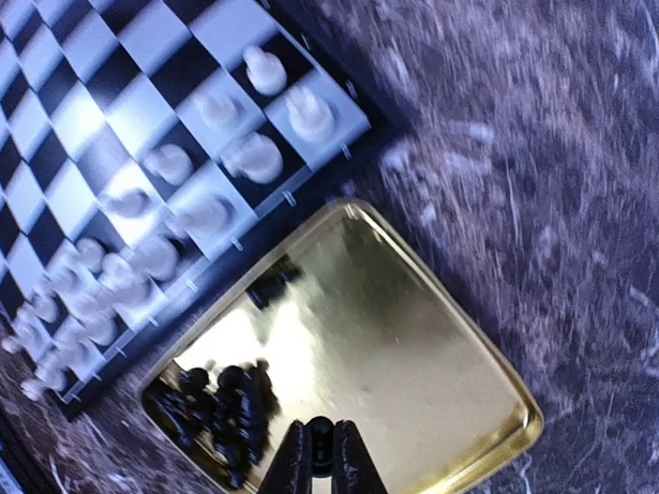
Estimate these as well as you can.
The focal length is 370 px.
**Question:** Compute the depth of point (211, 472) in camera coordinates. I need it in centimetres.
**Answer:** About 18.8cm

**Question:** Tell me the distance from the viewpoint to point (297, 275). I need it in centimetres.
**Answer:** About 17.7cm

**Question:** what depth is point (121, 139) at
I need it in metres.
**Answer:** About 0.161m

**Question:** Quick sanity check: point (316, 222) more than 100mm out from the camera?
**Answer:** Yes

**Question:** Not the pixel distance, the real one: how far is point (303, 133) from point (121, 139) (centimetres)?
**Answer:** About 9.5cm

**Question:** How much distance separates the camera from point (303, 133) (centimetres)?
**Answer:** About 15.0cm

